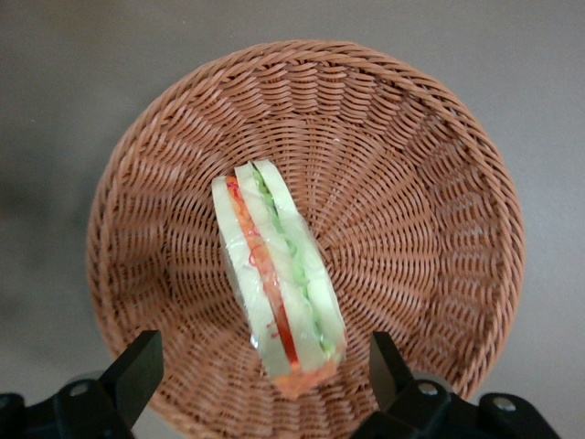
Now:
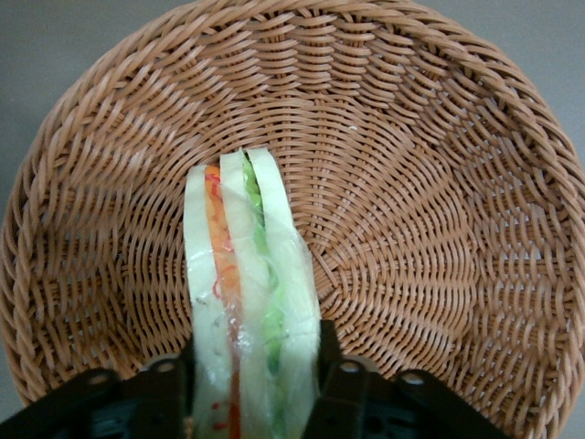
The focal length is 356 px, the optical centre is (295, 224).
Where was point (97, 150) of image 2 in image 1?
[148, 168]
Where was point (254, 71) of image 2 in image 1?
[259, 102]
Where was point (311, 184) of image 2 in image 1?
[306, 184]
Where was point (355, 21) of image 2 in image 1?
[331, 66]
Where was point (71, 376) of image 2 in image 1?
[139, 332]
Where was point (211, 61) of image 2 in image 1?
[227, 99]
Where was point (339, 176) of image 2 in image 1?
[327, 178]
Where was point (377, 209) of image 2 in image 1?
[357, 201]
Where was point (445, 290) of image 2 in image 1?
[414, 261]
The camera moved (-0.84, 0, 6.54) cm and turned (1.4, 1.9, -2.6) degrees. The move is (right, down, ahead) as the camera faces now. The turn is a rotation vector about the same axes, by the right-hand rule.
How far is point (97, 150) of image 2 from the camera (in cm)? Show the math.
Same point in image 1: (148, 168)
Lens distortion: small
With the camera's turn undone = (148, 168) rotated by (-1.4, -1.9, 2.6) degrees = (137, 169)
Disparity in x = 137 − 97 = 40 px
Pixels from centre = 137 − 295 = -158 px
Depth = (focal length × move right − pixels from centre × move ahead) / disparity = (356 × (-0.84) − (-158) × 6.54) / 40 = (-299.04 − (-1033.32)) / 40 = 734.28 / 40 = 18.4 cm
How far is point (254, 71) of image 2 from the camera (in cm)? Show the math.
Same point in image 1: (259, 102)
Lens distortion: small
With the camera's turn undone = (259, 102) rotated by (-1.4, -1.9, 2.6) degrees = (253, 109)
Disparity in y = 109 − 71 = 38 px
Pixels from centre = 109 − 224 = -115 px
Depth = (focal length × move down − pixels from centre × move ahead) / disparity = (356 × 0 − (-115) × 6.54) / 38 = (0 − (-752.1)) / 38 = 752.1 / 38 = 19.8 cm
